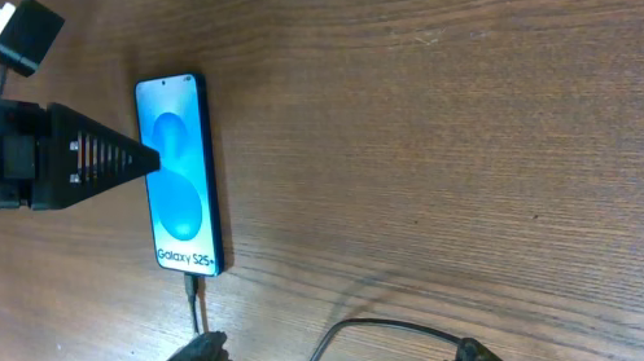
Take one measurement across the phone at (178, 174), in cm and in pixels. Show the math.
Physical size ≈ 15.7 cm
Edge pixels: (168, 76), (189, 272)
Size in pixels = sqrt((189 - 168)^2 + (272 - 76)^2) = 197 px
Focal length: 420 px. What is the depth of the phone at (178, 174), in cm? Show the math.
Depth = focal length * physical size / size in pixels = 420 * 15.7 / 197 = 33.5 cm
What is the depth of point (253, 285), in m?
0.330
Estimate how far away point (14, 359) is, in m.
0.559
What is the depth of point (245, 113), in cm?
30.5
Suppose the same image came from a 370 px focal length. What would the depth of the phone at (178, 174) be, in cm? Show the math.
Depth = focal length * physical size / size in pixels = 370 * 15.7 / 197 = 29.5 cm
